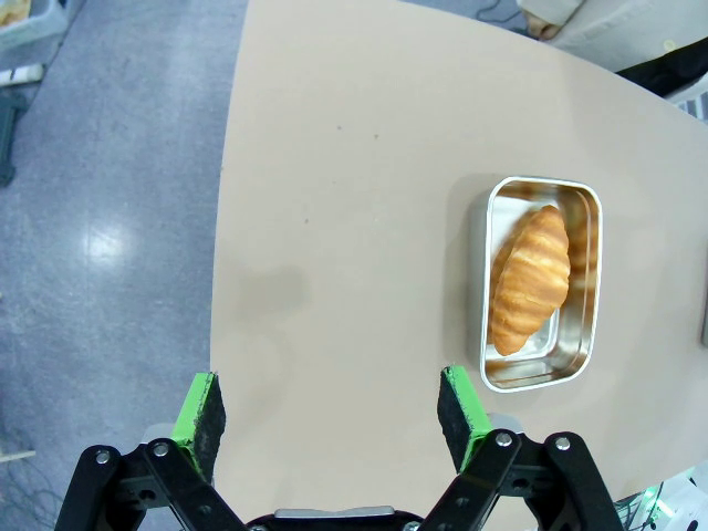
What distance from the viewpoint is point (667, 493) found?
0.643 metres

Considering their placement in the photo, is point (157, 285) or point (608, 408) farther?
point (157, 285)

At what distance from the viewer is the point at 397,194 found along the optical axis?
0.349 m

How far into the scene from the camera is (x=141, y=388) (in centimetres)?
119.7

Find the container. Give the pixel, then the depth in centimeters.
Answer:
(586,278), 36.3 centimeters

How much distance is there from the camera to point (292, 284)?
0.346 metres

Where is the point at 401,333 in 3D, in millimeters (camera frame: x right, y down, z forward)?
(44, 57, 366)

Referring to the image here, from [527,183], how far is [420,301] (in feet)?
0.479

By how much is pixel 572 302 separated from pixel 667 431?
0.351 metres

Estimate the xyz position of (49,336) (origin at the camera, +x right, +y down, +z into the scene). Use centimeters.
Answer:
(-108.6, 23.4, 112.9)

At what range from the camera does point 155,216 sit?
1.143m

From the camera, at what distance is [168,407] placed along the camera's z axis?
1.218 meters

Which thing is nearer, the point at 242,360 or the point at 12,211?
the point at 242,360

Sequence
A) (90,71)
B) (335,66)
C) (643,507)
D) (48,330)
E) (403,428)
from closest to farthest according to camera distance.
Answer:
(335,66) → (403,428) → (643,507) → (90,71) → (48,330)

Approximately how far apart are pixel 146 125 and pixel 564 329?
125.5cm

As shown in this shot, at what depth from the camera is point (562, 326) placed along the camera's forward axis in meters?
0.393

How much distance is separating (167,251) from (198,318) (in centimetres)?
23.0

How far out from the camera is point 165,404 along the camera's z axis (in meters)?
1.216
